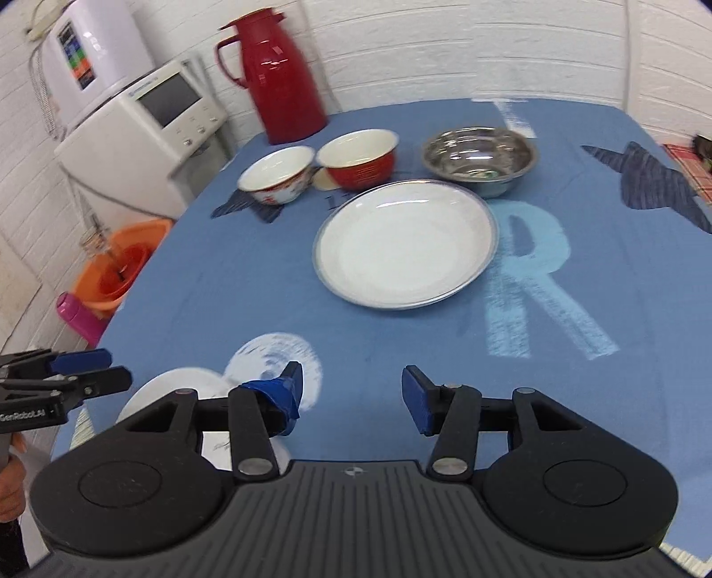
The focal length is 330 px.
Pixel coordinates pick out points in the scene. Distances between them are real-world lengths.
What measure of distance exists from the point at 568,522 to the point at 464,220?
1.029ft

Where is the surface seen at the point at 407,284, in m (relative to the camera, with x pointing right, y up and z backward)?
(0.047, 0.005, -0.299)

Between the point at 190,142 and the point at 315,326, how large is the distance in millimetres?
560

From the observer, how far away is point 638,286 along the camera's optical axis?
0.229m

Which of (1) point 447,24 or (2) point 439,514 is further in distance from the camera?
(1) point 447,24

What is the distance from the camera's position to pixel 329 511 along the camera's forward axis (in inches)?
1.79

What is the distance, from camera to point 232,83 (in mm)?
649

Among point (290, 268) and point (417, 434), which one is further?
point (290, 268)

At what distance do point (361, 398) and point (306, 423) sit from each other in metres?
0.048

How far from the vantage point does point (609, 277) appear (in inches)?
9.69

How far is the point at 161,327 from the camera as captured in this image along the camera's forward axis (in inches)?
14.26

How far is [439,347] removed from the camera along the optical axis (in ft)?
0.844

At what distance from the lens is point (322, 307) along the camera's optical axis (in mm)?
316

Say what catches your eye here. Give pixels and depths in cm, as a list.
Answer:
- blue-rimmed plate (405, 242): 33.4 cm

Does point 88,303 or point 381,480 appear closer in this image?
point 381,480

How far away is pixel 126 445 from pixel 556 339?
274 millimetres

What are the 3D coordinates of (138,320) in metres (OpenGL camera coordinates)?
(-0.300, -0.043, -0.386)

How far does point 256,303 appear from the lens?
0.344m
